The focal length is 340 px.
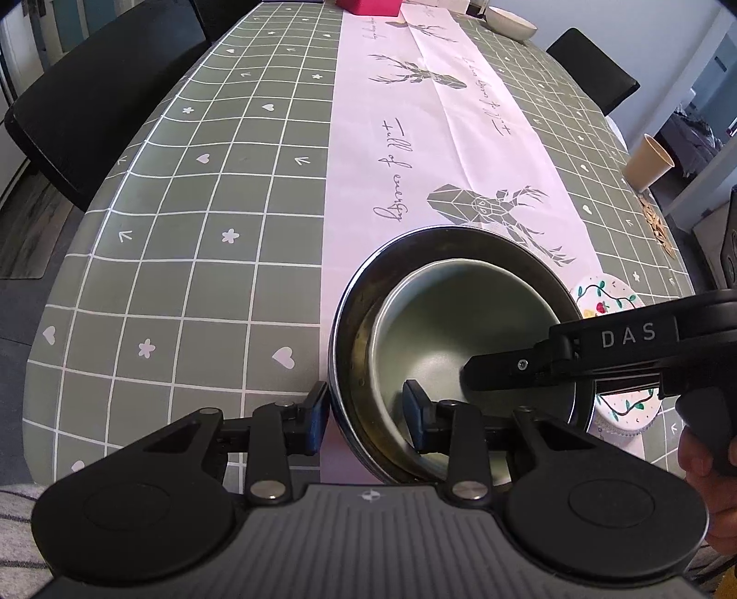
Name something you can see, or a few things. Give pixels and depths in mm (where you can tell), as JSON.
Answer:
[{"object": "pale green bowl", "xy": [465, 317], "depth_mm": 168}, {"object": "steel bowl", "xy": [359, 317], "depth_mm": 136}, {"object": "paper cup", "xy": [647, 161], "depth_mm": 388}, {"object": "pink box", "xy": [368, 5]}, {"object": "white bowl", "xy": [511, 23]}, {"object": "green checked cloth", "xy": [207, 230], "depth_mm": 250}]

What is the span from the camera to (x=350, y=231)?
272 mm

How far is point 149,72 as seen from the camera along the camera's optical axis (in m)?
0.319

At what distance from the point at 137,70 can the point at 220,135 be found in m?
0.207

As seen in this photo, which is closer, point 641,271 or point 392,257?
point 392,257

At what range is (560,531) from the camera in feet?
0.140

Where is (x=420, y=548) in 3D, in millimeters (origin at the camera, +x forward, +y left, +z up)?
(45, -8, -39)

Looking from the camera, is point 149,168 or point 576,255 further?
point 576,255

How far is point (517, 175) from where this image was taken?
356mm

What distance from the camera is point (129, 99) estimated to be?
0.290 meters

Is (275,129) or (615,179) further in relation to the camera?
(615,179)

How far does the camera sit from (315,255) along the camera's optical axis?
0.844 feet

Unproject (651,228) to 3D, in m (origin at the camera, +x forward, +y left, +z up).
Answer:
(0.393, -0.442, 0.124)

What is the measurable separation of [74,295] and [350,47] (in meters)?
0.531

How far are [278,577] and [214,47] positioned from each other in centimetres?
63.5

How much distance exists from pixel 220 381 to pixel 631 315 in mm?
222

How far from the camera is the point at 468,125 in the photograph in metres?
0.384

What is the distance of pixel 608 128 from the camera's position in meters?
0.527
